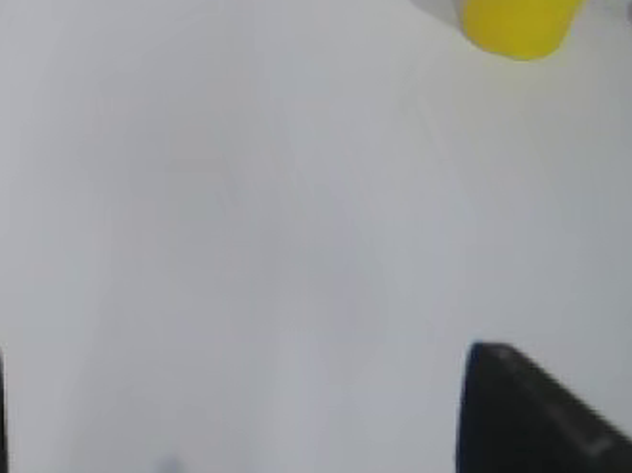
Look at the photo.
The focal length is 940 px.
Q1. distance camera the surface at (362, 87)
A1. 42.2 cm

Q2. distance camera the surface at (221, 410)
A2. 31.7 cm

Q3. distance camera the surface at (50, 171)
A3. 37.2 cm

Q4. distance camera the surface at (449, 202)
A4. 38.4 cm

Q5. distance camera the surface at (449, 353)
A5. 34.1 cm

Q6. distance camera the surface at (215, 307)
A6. 34.1 cm

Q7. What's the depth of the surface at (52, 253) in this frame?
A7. 34.7 cm

